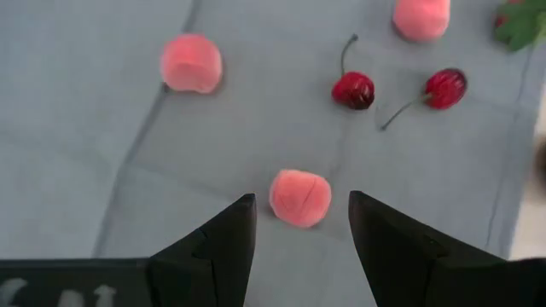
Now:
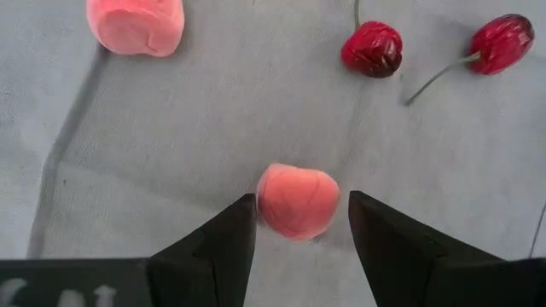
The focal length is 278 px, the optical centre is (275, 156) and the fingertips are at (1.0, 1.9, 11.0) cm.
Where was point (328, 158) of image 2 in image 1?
[323, 165]
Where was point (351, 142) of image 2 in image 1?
[340, 155]
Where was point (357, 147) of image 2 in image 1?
[345, 158]
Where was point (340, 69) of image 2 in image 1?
[332, 103]
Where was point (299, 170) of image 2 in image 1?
[301, 173]
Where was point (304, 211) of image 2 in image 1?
[304, 204]
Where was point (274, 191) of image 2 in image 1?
[283, 189]
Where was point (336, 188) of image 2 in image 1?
[328, 186]
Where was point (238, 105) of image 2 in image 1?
[259, 126]
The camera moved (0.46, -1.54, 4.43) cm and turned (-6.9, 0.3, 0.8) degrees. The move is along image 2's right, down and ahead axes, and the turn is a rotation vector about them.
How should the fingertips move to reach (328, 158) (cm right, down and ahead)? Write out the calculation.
In image 1: (323, 165)
Lens distortion: small
Corrected for the turn = (323, 165) rotated by (6.9, -0.3, -0.8) degrees = (322, 131)
Parallax in y = 131 - 158 = -27 px
Pixels from centre = 131 - 156 = -25 px
Depth = (focal length * move down - pixels from centre * move ahead) / parallax = (278 * (-1.54) - (-25) * 4.43) / (-27) = (-428.12 - (-110.75)) / (-27) = -317.37 / (-27) = 11.8 cm
Right of the camera = (x - centre x) * depth / focal length = (328 - 275) * 11.8 / 278 = 2.2 cm
Down from the camera = (y - centre y) * depth / focal length = (158 - 156) * 11.8 / 278 = 0.1 cm
From the fingertips = (right, down, depth) - fingertips = (2.2, 0.1, 11.8) - (1.0, 1.9, 11.0) = (1.2, -1.8, 0.8) cm
Would the fingertips close on that exact spot? maybe
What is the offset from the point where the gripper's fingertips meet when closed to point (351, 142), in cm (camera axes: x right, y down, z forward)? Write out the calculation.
In image 1: (340, 155)
Lens distortion: small
Corrected for the turn = (340, 155) rotated by (6.9, -0.3, -0.8) degrees = (339, 120)
Parallax in y = 120 - 142 = -22 px
Pixels from centre = 120 - 156 = -36 px
Depth = (focal length * move down - pixels from centre * move ahead) / parallax = (278 * (-1.54) - (-36) * 4.43) / (-22) = (-428.12 - (-159.48)) / (-22) = -268.64 / (-22) = 12.2 cm
Right of the camera = (x - centre x) * depth / focal length = (351 - 275) * 12.2 / 278 = 3.3 cm
Down from the camera = (y - centre y) * depth / focal length = (142 - 156) * 12.2 / 278 = -0.6 cm
From the fingertips = (right, down, depth) - fingertips = (3.3, -0.6, 12.2) - (1.0, 1.9, 11.0) = (2.3, -2.5, 1.2) cm
Would the fingertips close on that exact spot? no
